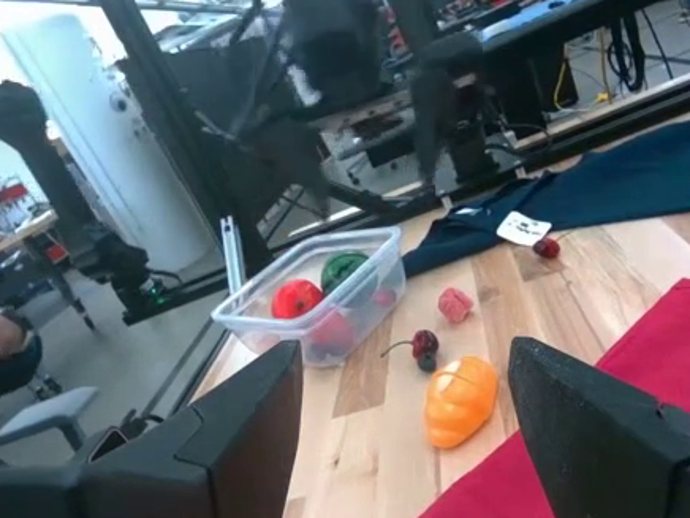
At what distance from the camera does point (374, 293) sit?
1.695 feet

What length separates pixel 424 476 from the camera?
1.048ft

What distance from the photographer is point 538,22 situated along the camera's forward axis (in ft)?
3.578

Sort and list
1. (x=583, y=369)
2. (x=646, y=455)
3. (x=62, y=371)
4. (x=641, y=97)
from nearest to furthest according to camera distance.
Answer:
(x=646, y=455)
(x=583, y=369)
(x=641, y=97)
(x=62, y=371)

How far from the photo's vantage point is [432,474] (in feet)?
1.044

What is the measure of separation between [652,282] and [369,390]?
23.7 centimetres

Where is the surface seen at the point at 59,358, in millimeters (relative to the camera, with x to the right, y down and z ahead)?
(-1980, 694, 3609)

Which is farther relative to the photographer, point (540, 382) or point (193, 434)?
point (540, 382)

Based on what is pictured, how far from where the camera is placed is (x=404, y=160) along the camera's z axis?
45.31 inches

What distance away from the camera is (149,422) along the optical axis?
512 mm

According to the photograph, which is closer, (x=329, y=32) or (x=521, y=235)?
(x=329, y=32)

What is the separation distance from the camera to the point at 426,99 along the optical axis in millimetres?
346

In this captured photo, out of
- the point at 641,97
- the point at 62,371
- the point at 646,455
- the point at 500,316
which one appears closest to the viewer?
the point at 646,455

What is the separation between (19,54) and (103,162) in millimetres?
962

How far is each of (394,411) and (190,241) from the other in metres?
4.676

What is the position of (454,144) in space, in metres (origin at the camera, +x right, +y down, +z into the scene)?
(0.153, -0.158, 0.718)

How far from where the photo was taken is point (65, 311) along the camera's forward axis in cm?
431.6

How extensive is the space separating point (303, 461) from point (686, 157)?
0.492 metres

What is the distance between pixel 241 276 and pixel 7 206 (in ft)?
11.525

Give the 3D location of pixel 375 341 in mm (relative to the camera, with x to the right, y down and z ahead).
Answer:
(30, 79, 493)

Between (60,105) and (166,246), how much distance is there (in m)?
1.389

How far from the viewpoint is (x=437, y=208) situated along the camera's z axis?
0.752 m

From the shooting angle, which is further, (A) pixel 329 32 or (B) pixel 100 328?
(B) pixel 100 328
